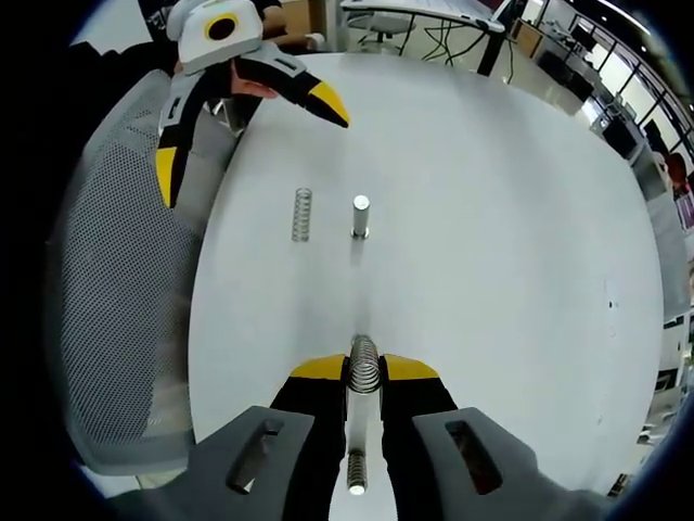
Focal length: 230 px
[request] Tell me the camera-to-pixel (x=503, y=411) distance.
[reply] 6.3 inches.
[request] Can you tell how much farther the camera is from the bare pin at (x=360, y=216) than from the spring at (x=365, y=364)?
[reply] 2.4 inches.
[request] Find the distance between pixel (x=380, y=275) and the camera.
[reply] 8.0 inches.
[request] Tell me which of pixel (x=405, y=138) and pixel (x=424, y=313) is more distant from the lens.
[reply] Pixel (x=405, y=138).
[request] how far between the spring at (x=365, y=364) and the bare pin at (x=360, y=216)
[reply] 4.2 inches.
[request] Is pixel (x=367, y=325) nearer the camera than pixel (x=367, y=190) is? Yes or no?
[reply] Yes.
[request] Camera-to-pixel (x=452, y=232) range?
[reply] 8.5 inches.
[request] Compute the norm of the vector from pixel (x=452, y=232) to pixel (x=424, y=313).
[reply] 3.4 inches.
